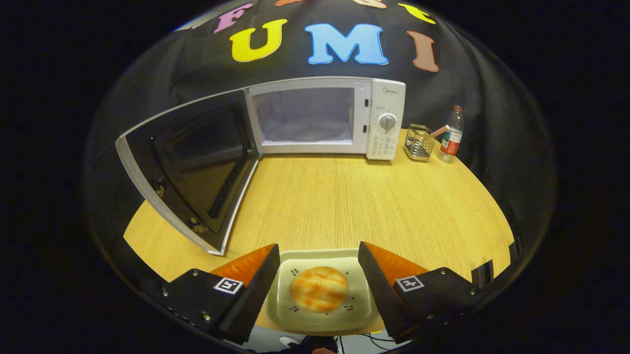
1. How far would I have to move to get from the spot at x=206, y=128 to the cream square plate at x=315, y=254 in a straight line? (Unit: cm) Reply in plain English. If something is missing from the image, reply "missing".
29.0 centimeters
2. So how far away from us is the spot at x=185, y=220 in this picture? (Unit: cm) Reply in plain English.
It's about 14.2 centimeters away.
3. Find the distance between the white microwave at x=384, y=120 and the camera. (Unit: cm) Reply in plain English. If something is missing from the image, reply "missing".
31.8 centimeters from the camera.
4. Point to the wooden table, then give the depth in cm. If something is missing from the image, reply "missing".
x=354, y=197, 31.2 centimeters
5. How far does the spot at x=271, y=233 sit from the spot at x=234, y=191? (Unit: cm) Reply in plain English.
approx 12.0 centimeters
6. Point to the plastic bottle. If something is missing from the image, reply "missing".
x=452, y=134
